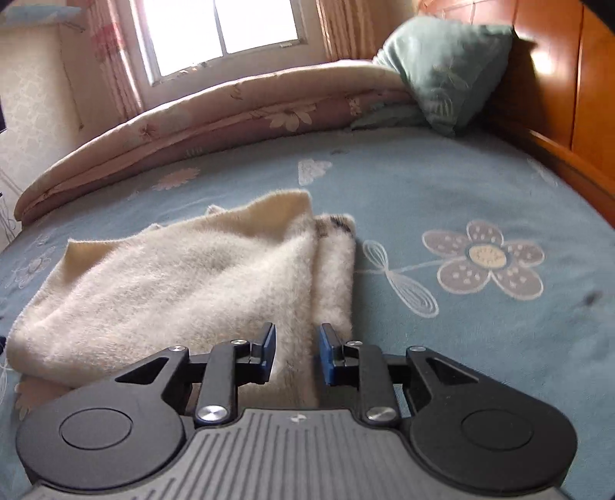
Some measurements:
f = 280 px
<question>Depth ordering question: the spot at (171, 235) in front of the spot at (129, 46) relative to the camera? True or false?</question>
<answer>True</answer>
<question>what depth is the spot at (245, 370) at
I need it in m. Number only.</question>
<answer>0.093</answer>
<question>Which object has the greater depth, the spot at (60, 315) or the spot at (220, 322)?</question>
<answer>spot at (60, 315)</answer>
